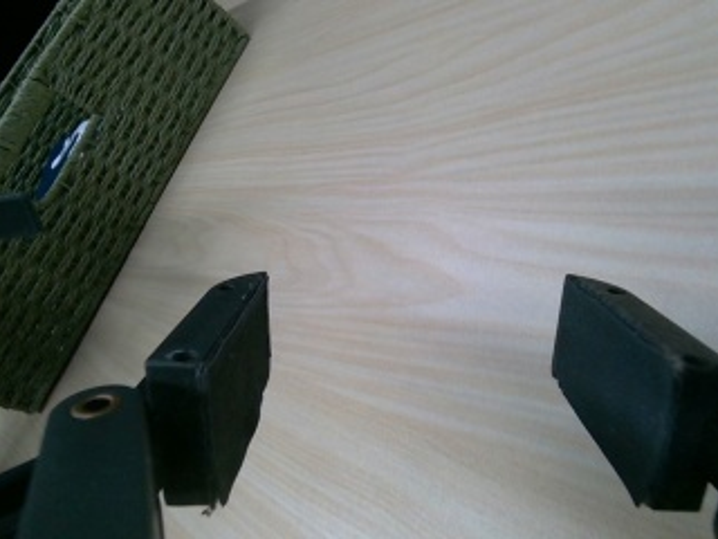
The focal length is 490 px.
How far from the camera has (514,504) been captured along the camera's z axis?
5.48 inches

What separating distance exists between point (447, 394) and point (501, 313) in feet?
0.110

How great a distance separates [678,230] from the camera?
0.469 feet

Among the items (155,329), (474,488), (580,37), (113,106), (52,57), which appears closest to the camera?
(474,488)

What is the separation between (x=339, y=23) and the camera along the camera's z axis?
13.88 inches

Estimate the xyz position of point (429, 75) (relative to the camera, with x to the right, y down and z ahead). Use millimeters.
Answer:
(37, -102, 256)

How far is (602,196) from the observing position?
163 mm

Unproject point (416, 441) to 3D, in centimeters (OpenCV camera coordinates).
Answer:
(2.0, 5.9, 16.8)

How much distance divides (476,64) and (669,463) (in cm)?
21.1

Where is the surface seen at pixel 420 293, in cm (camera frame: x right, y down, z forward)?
(2.5, 0.9, 19.6)

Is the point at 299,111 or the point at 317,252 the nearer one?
the point at 317,252

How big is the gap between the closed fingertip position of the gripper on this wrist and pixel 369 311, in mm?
98

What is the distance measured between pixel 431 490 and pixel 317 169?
0.188 metres

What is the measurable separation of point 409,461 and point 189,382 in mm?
119

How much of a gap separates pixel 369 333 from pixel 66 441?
0.149 m

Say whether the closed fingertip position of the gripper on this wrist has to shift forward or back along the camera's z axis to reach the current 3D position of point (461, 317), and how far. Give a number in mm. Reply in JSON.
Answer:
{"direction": "forward", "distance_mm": 66}

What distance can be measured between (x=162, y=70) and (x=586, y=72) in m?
0.356

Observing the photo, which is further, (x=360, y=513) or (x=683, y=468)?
(x=360, y=513)

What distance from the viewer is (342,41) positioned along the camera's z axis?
0.338m

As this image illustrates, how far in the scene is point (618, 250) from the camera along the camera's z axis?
0.152m

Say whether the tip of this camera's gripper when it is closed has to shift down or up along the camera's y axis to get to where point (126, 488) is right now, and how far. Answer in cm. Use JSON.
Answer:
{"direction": "down", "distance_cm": 1.7}

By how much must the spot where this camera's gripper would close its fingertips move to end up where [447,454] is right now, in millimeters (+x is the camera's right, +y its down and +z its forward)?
(19, 54, 47)

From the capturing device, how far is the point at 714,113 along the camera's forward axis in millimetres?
151

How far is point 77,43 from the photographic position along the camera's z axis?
373mm

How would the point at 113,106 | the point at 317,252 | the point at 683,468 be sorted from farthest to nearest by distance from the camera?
the point at 113,106 > the point at 317,252 > the point at 683,468

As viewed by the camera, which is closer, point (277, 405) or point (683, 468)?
point (683, 468)

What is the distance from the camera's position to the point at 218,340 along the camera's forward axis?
74 millimetres
